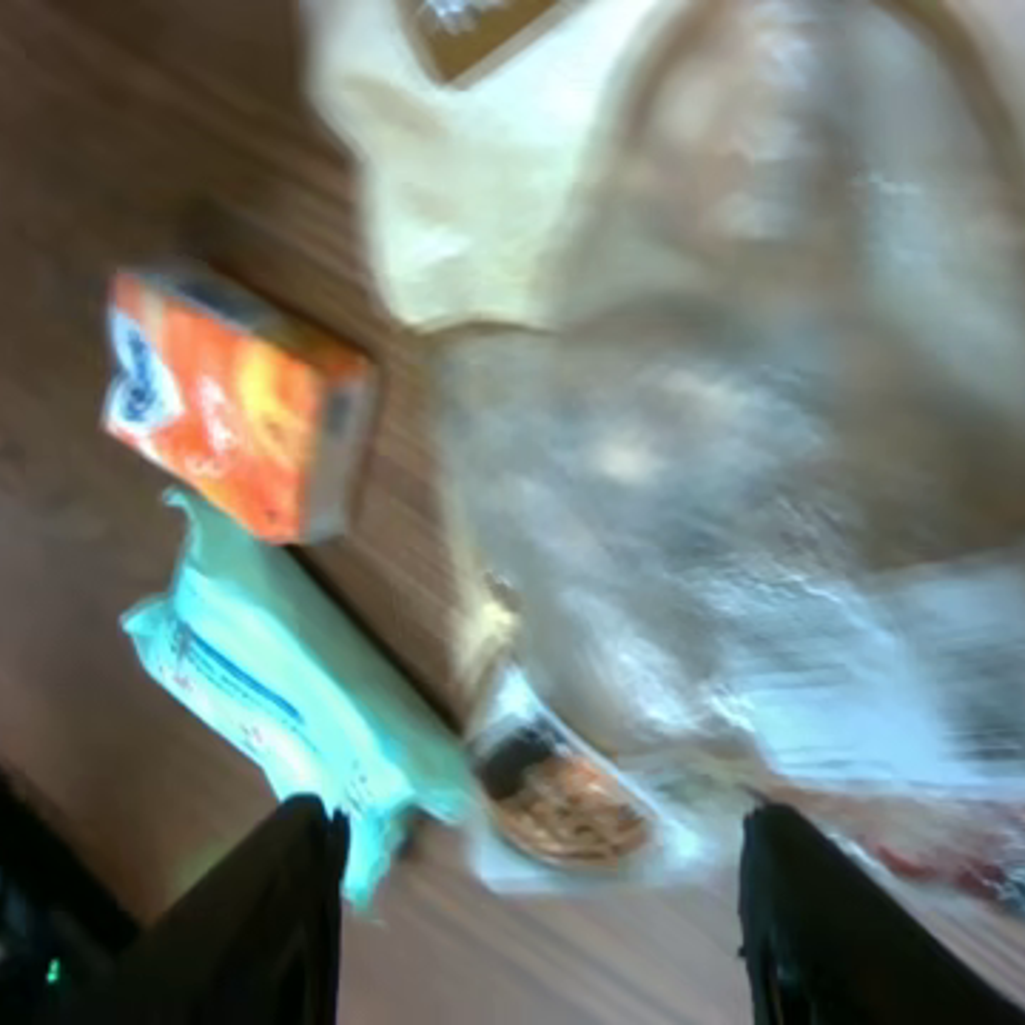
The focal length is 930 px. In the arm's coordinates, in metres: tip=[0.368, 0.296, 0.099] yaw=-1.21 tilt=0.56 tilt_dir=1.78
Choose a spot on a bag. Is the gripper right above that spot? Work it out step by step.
Bag: at (804, 428)
Going straight down, the gripper lands at: (770, 620)
Error right in the picture ≈ 0.001 m
Error up in the picture ≈ 0.030 m
Picture right, in the arm's axes = (cos(yaw), sin(yaw)) = (cos(-1.21), sin(-1.21)) = (0.353, -0.936)
Picture up, in the arm's axes = (-sin(yaw), cos(yaw)) = (0.936, 0.353)
Move = error right × picture right + error up × picture up = 0.001 × (0.353, -0.936) + 0.030 × (0.936, 0.353) = (0.028, 0.010) m
New position = tip + move = (0.368, 0.296) + (0.028, 0.010) = (0.396, 0.306) m
Distance to move = √(0.028² + 0.010²) = 0.030 m
Lined up (within 0.02 m)? 0.030 ≥ 0.02, so no
